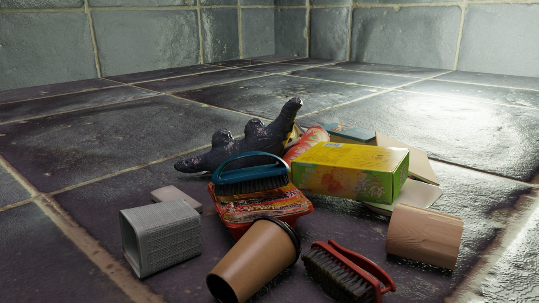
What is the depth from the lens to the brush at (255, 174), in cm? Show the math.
Edges: (211, 179), (289, 166)
Actual size across the line of sight ≈ 14.2 cm
Size in pixels = √((289 - 211)² + (179 - 166)²) = 79 px
Focal length ≈ 390 px
Distance = focal length · actual size / size in pixels = 390 · 14.2 / 79 = 70.1 cm
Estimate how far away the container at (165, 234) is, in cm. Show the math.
Edges: (122, 246), (201, 230)
Actual size across the line of sight ≈ 13.3 cm
Size in pixels = √((201 - 122)² + (246 - 230)²) = 81 px
Distance = focal length · actual size / size in pixels = 390 · 13.3 / 81 = 64.0 cm
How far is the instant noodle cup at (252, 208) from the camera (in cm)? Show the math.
Edges: (215, 208), (313, 209)
Actual size across the line of sight ≈ 18.6 cm
Size in pixels = √((313 - 215)² + (209 - 208)²) = 98 px
Distance = focal length · actual size / size in pixels = 390 · 18.6 / 98 = 74.0 cm
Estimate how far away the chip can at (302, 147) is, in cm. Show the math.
Edges: (282, 158), (325, 130)
Actual size across the line of sight ≈ 12.4 cm
Size in pixels = √((325 - 282)² + (158 - 130)²) = 51 px
Distance = focal length · actual size / size in pixels = 390 · 12.4 / 51 = 94.8 cm
